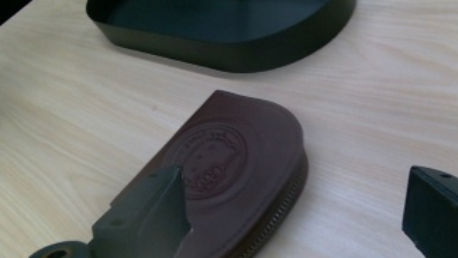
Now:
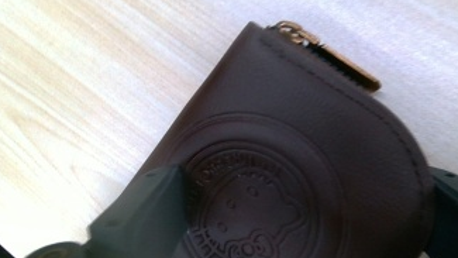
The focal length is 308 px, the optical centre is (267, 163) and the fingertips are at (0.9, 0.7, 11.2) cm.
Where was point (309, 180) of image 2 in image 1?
[241, 134]
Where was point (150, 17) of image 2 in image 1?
[173, 117]
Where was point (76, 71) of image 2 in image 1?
[122, 145]
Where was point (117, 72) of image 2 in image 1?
[146, 141]
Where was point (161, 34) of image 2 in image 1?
[177, 122]
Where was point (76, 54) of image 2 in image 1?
[125, 137]
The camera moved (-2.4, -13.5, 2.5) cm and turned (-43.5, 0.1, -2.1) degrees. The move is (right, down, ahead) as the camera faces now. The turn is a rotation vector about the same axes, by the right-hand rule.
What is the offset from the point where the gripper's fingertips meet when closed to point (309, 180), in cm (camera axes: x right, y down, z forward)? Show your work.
In image 1: (241, 134)
Lens distortion: small
Without the rotation = (241, 134) rotated by (43.5, -0.1, 2.1) degrees = (235, -192)
Disparity in y = -192 - 180 = -372 px
Pixels from centre = -192 - 163 = -355 px
Depth = (focal length * move down - pixels from centre * move ahead) / disparity = (308 * (-13.5) - (-355) * 2.5) / (-372) = (-4158 - (-887.5)) / (-372) = -3270.5 / (-372) = 8.8 cm
Right of the camera = (x - centre x) * depth / focal length = (309 - 267) * 8.8 / 308 = 1.2 cm
Down from the camera = (y - centre y) * depth / focal length = (180 - 163) * 8.8 / 308 = 0.5 cm
Offset = (right, down, depth) - fingertips = (1.2, 0.5, 8.8) - (0.9, 0.7, 11.2) = (0.3, -0.2, -2.4) cm
Would the fingertips close on that exact spot? yes
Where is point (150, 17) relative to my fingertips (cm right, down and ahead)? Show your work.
In image 1: (173, 117)
Lens distortion: small
Without the rotation = (173, 117) rotated by (43.5, -0.1, 2.1) degrees = (123, -239)
Disparity in y = -239 - 17 = -256 px
Pixels from centre = -239 - 163 = -402 px
Depth = (focal length * move down - pixels from centre * move ahead) / disparity = (308 * (-13.5) - (-402) * 2.5) / (-256) = (-4158 - (-1005)) / (-256) = -3153 / (-256) = 12.3 cm
Right of the camera = (x - centre x) * depth / focal length = (150 - 267) * 12.3 / 308 = -4.7 cm
Down from the camera = (y - centre y) * depth / focal length = (17 - 163) * 12.3 / 308 = -5.8 cm
Offset = (right, down, depth) - fingertips = (-4.7, -5.8, 12.3) - (0.9, 0.7, 11.2) = (-5.6, -6.5, 1.1) cm
Would the fingertips close on that exact spot? no
